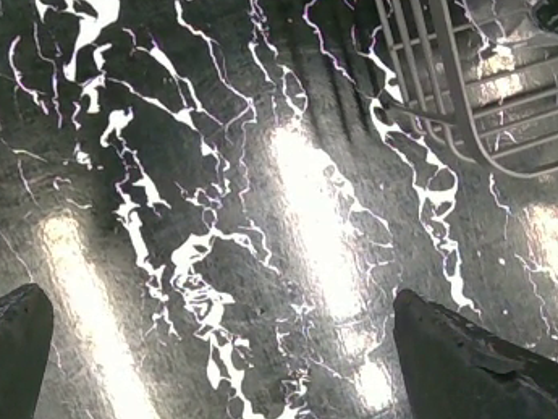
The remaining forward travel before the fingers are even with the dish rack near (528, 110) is twenty centimetres.
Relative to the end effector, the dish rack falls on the right.
